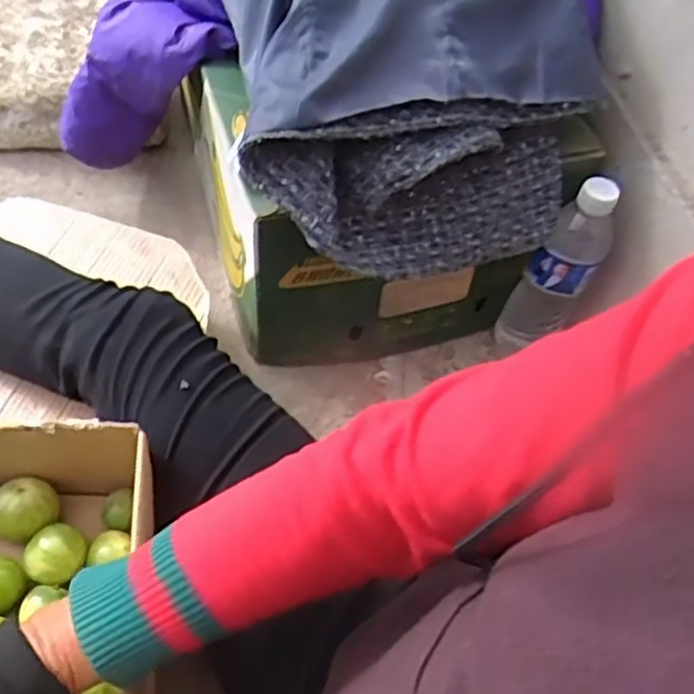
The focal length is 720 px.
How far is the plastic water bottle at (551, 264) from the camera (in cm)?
69.9
